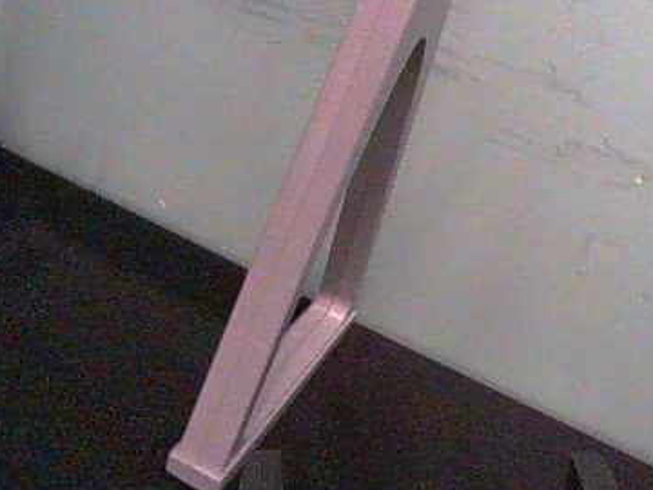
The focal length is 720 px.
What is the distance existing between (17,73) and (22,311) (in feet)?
0.655

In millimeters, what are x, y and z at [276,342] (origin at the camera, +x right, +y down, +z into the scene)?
(-20, 40, 295)

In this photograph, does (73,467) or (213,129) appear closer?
(73,467)

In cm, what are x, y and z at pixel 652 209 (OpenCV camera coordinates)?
(17.8, -1.9, 37.5)

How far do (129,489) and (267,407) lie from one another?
0.074 meters

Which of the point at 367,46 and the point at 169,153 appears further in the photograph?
the point at 169,153

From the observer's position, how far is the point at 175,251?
468mm

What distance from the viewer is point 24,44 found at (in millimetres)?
486

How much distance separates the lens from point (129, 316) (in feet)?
1.293

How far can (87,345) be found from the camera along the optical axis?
36.6 centimetres

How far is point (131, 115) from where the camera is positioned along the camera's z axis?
0.476 meters

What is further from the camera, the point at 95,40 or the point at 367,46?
the point at 95,40

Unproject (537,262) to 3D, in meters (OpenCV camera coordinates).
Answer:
(0.123, 0.010, 0.408)

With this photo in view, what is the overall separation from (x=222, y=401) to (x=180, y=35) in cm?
24.3

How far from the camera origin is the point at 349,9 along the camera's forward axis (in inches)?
15.83

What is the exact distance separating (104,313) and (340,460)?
0.486ft

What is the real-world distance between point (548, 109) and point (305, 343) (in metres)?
0.184

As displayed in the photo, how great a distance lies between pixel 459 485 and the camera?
0.357 metres

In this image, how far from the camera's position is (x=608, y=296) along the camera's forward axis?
0.400 m

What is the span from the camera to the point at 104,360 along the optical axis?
1.181 feet

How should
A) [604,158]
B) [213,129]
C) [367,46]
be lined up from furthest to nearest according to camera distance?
[213,129] > [604,158] > [367,46]

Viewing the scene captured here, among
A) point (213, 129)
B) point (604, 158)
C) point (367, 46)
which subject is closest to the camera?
point (367, 46)

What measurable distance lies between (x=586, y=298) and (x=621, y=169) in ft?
0.258
